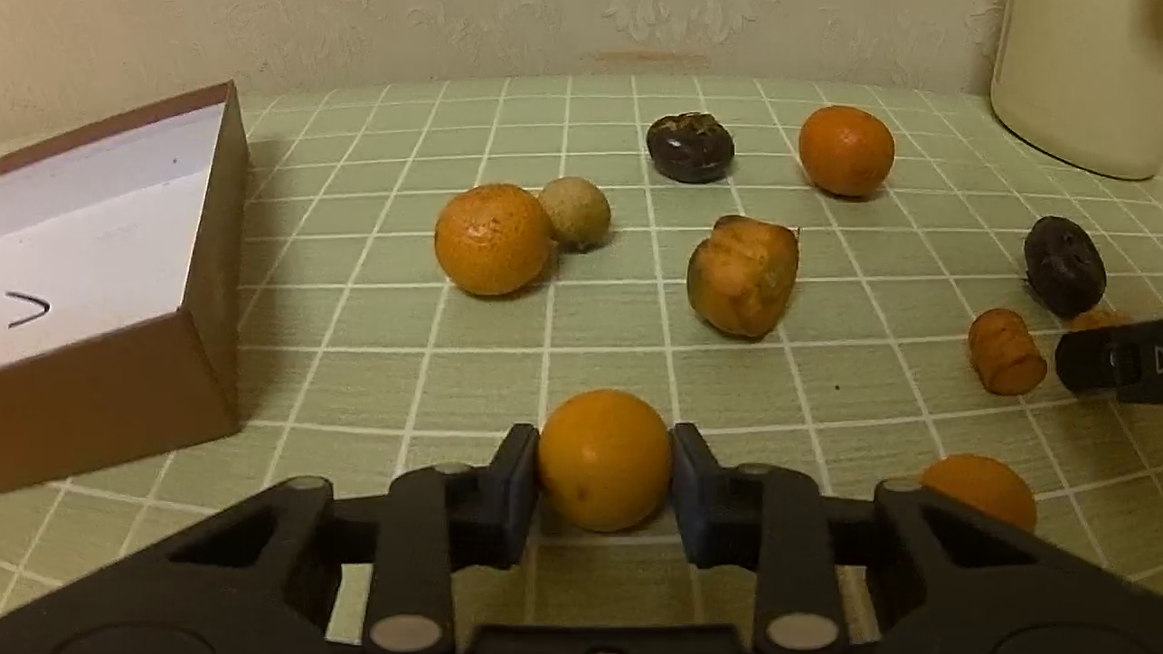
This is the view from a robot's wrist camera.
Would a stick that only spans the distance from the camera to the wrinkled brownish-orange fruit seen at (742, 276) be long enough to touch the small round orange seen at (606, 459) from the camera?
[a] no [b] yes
b
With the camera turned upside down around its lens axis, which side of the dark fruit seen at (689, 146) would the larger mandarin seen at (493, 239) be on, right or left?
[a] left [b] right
b
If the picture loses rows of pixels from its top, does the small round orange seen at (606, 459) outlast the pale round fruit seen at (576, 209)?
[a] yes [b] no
a
